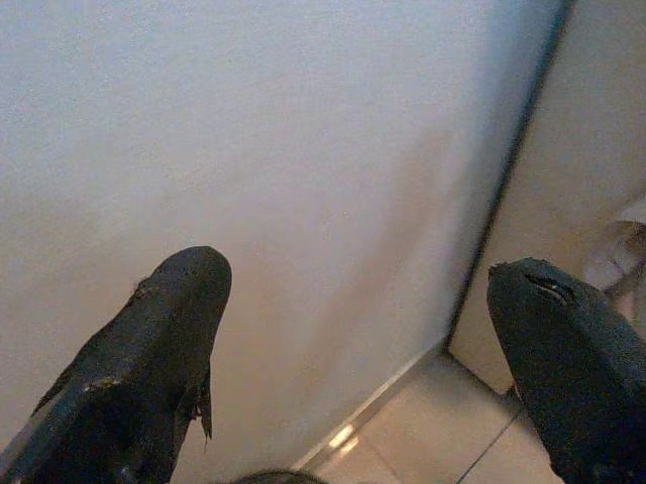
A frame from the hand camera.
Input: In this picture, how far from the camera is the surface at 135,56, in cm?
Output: about 17 centimeters
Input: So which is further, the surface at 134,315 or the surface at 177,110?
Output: the surface at 177,110
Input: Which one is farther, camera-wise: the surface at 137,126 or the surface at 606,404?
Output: the surface at 137,126
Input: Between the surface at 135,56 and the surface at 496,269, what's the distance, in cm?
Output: about 16 centimeters
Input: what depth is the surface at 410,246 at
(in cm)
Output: about 49 centimeters
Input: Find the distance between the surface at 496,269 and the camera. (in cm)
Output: about 10 centimeters
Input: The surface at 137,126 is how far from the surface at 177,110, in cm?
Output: about 2 centimeters
